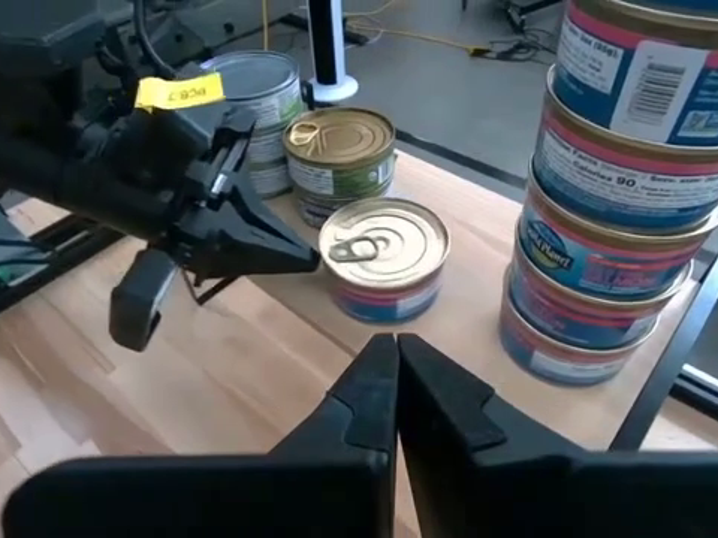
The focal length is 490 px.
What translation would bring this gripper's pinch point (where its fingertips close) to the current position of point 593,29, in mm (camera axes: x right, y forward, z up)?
(60, 34, 90)

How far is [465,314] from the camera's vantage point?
0.329 meters

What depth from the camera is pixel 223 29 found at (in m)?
3.343

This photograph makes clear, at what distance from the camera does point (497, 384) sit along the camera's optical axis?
11.49 inches

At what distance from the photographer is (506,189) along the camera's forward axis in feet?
6.744

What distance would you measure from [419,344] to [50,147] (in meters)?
0.253

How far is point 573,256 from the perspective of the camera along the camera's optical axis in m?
0.214

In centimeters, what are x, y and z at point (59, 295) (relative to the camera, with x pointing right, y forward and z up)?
(-34.9, 55.7, -3.1)

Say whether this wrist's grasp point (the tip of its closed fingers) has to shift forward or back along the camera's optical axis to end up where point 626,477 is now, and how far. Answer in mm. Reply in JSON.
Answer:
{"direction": "back", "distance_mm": 75}

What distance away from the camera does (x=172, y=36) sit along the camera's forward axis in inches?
126.82

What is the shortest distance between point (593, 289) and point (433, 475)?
0.581 feet

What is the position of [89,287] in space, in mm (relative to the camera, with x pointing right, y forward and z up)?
(-316, 562, -22)

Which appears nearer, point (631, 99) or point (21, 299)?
point (631, 99)

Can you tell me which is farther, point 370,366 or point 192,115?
point 192,115

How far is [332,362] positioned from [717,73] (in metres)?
0.393

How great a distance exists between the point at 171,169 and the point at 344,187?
13.2 cm

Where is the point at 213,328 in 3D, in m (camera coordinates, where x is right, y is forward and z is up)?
(-0.155, 0.514, -0.063)

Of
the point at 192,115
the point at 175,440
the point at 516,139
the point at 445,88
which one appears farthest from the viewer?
the point at 445,88

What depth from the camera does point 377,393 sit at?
0.074 meters

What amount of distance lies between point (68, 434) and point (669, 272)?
0.484m

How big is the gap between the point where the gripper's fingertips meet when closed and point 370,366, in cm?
2.5

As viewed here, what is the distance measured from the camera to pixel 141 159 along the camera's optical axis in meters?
0.260

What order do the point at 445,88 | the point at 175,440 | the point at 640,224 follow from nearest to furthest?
the point at 640,224
the point at 175,440
the point at 445,88

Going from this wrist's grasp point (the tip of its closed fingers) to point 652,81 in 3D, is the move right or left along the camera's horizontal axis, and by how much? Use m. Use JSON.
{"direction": "right", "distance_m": 0.078}

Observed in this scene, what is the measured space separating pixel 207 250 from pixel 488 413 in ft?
0.793

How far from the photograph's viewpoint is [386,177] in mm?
375

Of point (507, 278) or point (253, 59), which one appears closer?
point (507, 278)
